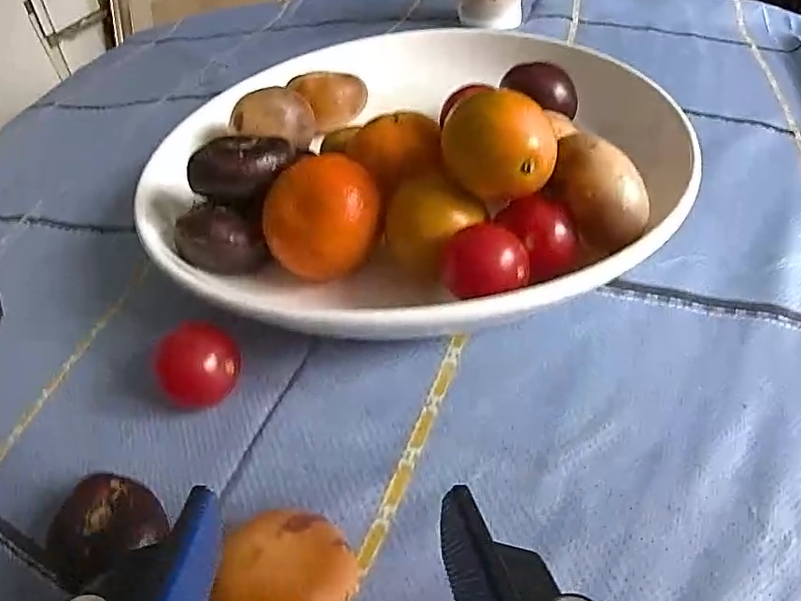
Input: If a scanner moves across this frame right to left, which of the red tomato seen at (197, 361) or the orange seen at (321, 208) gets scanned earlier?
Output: The orange.
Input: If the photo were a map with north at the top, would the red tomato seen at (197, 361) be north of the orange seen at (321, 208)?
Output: No.
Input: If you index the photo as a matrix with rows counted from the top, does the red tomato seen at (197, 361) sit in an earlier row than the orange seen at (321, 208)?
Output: No.
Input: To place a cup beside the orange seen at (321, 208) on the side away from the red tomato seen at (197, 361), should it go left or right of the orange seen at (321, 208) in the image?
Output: Right.
